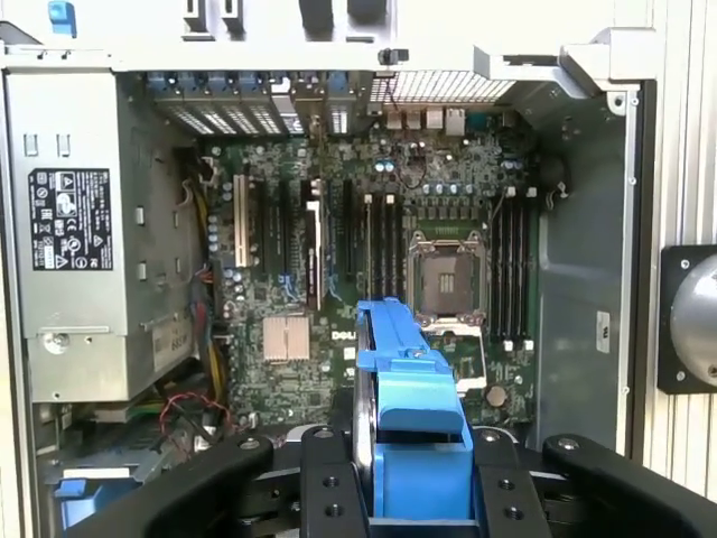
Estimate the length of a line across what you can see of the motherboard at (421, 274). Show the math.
Real span ≈ 31.2 cm
Endpoints: (213, 287), (536, 267)
Apparent span = √((536 − 213)² + (287 − 267)²) = 324 px
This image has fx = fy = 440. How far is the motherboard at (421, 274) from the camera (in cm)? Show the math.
Depth = focal length × real span / apparent span = 440 × 31.2 / 324 = 42.4 cm
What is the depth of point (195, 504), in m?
0.090
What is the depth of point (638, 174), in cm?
28.5
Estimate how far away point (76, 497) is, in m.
0.297
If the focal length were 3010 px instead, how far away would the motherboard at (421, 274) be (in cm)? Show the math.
Depth = focal length × real span / apparent span = 3010 × 31.2 / 324 = 289.9 cm
